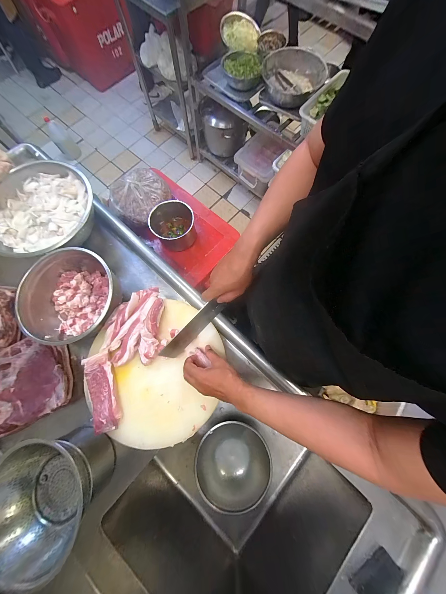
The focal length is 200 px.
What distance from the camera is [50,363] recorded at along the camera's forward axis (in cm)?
54.0

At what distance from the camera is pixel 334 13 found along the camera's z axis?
673 mm

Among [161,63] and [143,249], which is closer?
[143,249]

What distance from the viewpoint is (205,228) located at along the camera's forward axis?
3.186ft

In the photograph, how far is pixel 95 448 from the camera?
0.51 metres

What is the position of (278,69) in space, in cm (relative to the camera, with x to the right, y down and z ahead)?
(31.9, -129.7, 111.6)

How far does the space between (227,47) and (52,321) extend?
1645 millimetres

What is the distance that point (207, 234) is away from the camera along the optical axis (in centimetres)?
95.9

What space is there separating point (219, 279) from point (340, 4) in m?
1.08

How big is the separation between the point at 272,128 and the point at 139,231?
40.22 inches

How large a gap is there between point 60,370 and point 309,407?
0.63m

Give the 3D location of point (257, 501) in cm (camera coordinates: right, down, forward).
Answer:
(11.8, 70.9, 67.7)

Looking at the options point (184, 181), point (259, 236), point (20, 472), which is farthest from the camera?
point (184, 181)

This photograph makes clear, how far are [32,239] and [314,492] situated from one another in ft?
4.08

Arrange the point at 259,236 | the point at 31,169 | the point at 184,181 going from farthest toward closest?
the point at 184,181 → the point at 31,169 → the point at 259,236

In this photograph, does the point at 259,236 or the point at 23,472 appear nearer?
the point at 259,236

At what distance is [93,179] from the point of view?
64.06 inches

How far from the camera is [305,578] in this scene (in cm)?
50.1

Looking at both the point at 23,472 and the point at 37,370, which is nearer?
the point at 23,472

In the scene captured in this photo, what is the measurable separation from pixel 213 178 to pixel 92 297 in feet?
4.88

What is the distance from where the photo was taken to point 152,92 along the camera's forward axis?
5.582 ft

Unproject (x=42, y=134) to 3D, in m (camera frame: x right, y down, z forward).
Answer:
(-1.564, -1.409, 1.695)

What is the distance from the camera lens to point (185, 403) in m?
0.49
